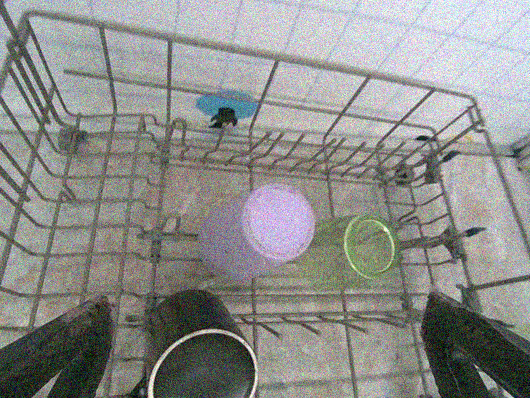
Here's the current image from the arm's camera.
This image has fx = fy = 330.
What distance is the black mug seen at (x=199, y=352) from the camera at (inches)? 9.1
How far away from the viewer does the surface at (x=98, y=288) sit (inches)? 13.8
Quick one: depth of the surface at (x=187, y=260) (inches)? 14.6
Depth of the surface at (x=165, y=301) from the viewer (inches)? 12.3
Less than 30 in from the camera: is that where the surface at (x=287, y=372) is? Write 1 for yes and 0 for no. 1
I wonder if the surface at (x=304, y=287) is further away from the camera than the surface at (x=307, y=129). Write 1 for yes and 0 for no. 0
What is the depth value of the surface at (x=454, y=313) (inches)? 3.2
